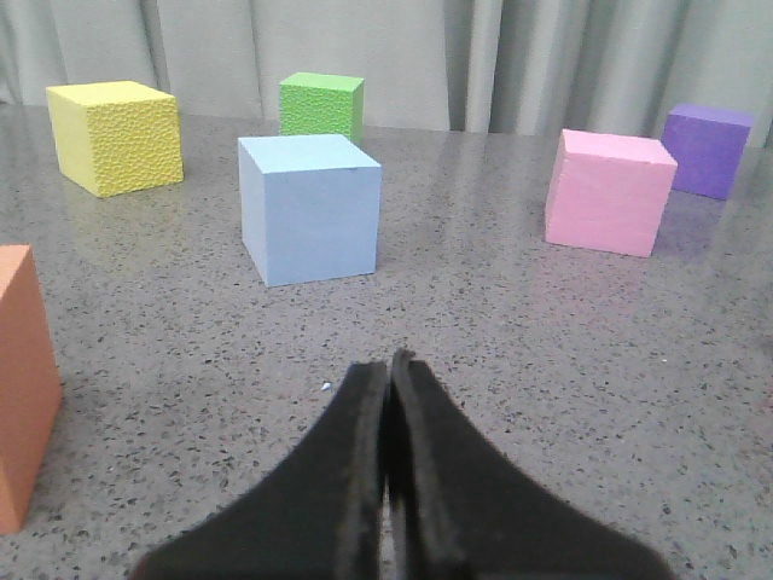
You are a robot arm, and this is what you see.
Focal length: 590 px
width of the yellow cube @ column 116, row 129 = 8.1 centimeters
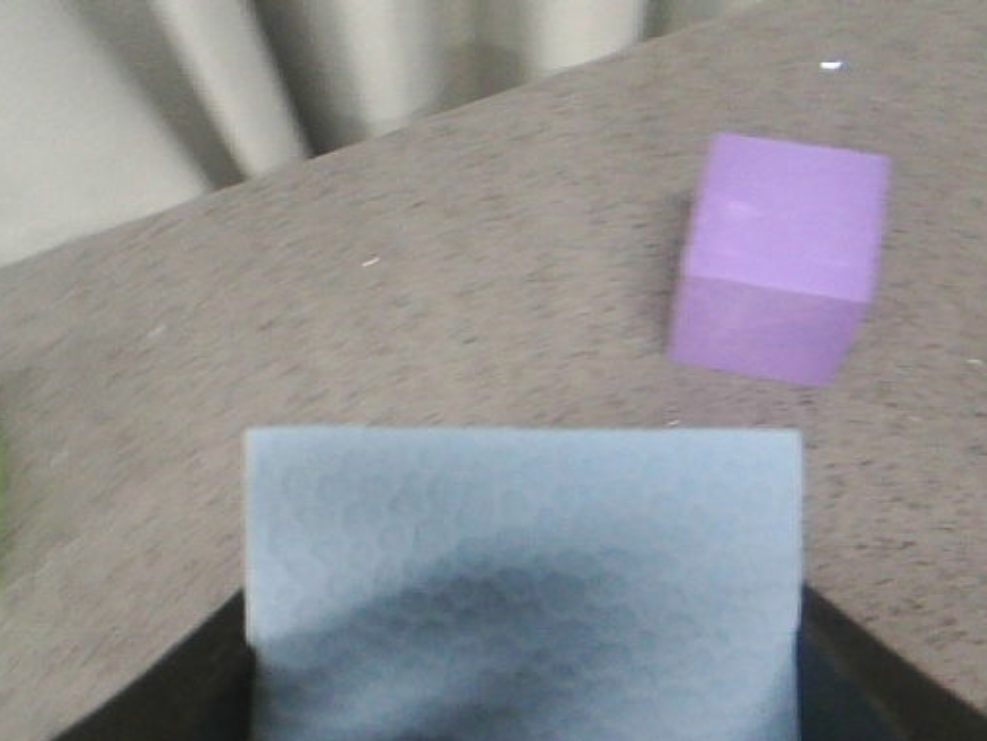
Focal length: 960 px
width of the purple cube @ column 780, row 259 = 6.0 centimeters
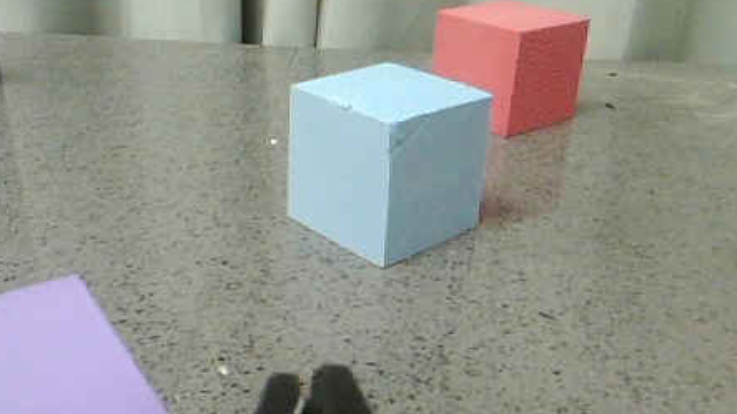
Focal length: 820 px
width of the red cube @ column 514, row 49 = 8.2 centimeters
